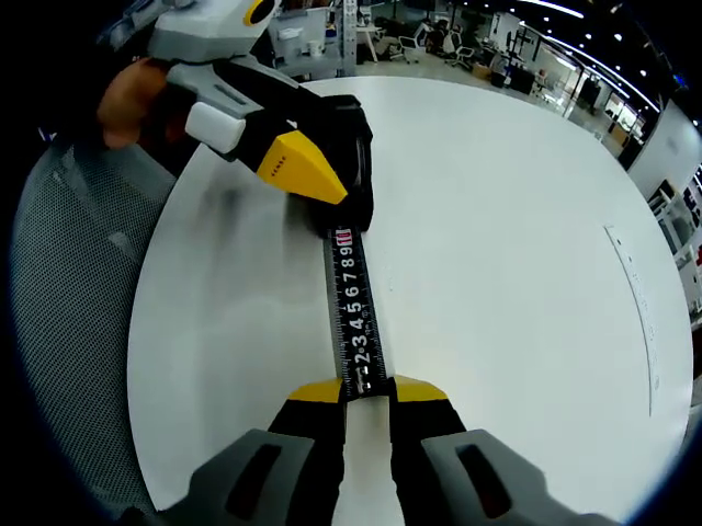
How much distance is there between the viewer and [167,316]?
0.460 ft

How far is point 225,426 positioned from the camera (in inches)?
4.19

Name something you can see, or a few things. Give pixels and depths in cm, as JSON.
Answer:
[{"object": "blade", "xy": [353, 313], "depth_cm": 12.9}]

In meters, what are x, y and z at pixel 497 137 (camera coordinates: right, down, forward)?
(0.203, -0.195, 0.258)

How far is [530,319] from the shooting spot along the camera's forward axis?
5.45 inches

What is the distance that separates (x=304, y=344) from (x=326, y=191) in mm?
92

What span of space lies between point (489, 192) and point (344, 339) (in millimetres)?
195

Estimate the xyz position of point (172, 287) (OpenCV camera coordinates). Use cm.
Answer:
(-16.0, 1.6, 15.2)

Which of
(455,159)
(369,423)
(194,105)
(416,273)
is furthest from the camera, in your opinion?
(455,159)

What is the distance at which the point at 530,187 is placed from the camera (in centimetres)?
20.7

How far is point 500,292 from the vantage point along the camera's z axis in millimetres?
150

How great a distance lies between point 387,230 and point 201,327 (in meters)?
0.159

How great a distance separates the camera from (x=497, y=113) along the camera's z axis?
0.311 meters

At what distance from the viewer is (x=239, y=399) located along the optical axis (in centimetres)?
11.7

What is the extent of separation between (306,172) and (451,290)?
0.389ft

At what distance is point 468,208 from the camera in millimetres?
186

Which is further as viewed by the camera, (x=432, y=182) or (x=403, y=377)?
(x=432, y=182)

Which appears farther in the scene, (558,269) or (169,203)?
(169,203)
